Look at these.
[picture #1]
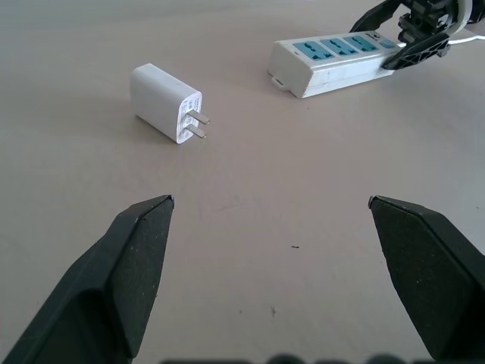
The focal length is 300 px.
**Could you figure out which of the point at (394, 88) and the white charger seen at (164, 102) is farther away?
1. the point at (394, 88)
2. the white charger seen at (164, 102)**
1.

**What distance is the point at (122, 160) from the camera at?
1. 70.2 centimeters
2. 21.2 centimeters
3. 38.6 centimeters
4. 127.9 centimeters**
2.

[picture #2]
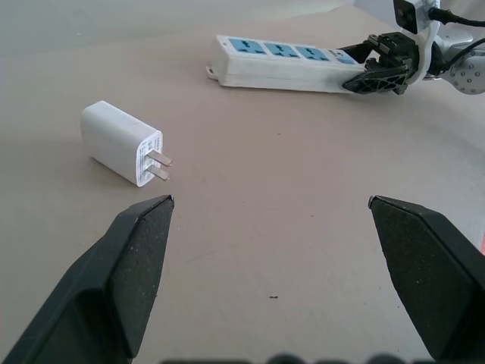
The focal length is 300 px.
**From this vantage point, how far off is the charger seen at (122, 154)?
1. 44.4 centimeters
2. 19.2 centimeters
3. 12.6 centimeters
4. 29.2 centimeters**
2.

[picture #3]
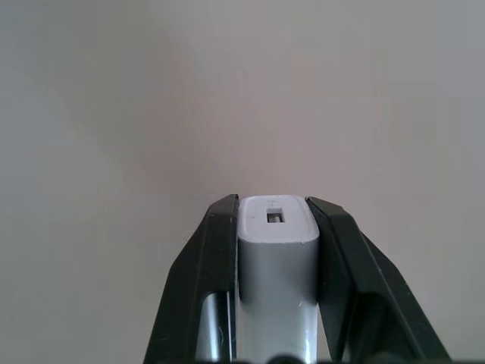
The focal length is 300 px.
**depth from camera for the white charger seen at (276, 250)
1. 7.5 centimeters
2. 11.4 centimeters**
1.

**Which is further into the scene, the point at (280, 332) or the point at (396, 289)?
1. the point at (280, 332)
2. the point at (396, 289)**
1.

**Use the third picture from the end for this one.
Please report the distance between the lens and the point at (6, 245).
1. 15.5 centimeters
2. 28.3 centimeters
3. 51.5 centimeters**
1.

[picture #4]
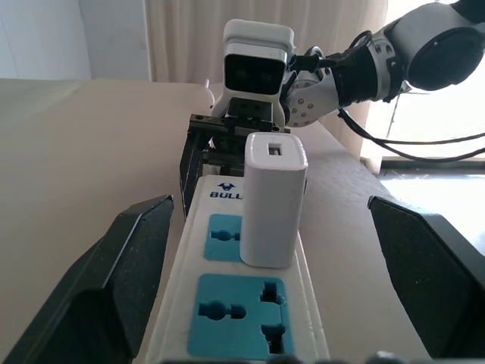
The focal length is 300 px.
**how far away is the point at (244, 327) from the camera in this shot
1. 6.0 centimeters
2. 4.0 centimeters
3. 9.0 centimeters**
3.

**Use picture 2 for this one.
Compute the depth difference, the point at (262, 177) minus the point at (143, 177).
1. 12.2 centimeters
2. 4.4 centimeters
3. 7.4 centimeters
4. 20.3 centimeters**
2.

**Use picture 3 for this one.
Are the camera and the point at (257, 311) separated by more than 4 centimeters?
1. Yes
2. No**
1.

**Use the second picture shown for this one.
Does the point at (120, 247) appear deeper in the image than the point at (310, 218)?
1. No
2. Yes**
1.

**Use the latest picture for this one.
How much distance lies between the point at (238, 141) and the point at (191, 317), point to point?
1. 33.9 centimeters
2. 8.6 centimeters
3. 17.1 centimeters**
3.

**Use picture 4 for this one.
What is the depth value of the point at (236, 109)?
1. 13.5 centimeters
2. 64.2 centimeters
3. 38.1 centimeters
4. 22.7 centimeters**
4.

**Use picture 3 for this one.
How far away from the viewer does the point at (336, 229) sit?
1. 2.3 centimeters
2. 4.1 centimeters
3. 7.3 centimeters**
3.

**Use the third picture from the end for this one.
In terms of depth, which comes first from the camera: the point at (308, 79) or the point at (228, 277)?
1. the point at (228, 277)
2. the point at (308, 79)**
1.

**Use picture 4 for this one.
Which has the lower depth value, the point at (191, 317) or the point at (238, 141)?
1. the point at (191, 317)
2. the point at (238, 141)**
1.

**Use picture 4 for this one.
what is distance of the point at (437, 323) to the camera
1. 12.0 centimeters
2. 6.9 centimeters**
2.

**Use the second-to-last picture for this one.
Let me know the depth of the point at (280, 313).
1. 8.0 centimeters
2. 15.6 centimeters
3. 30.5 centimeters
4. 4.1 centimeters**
1.

